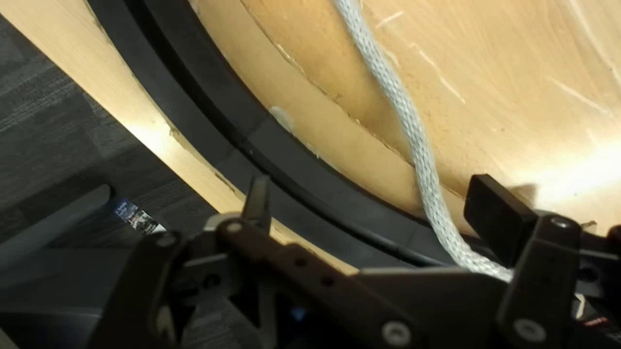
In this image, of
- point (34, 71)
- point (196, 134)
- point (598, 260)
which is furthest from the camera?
point (34, 71)

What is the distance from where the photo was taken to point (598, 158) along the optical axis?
35.0 cm

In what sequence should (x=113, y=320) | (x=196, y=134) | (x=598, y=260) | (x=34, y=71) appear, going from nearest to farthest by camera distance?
(x=113, y=320) → (x=598, y=260) → (x=196, y=134) → (x=34, y=71)

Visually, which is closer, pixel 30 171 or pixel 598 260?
pixel 598 260

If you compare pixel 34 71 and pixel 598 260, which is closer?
pixel 598 260

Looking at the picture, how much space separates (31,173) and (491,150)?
1.45m

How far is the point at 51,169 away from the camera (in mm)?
1221

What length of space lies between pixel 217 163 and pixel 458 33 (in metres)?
0.25

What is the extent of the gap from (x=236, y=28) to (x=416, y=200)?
22.3cm

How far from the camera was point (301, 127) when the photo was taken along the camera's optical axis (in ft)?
1.04

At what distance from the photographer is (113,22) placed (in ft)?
0.89

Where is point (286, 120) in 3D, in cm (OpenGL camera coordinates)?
(-2.4, 4.5, -31.4)

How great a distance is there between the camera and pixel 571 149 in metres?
0.35

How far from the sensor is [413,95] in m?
0.34

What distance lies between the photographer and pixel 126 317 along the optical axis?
0.256 feet

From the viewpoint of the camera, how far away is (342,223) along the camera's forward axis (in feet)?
1.06

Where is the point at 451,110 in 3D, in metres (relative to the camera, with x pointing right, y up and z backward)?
(0.134, 0.059, -0.345)

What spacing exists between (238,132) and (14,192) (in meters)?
1.39

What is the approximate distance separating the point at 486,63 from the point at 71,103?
1.27m

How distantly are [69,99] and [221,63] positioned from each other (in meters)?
1.15

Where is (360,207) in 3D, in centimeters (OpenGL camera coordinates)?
(4.2, -3.3, -31.6)

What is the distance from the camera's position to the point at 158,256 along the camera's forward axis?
9.9 centimetres

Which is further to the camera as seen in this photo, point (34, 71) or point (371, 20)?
point (34, 71)
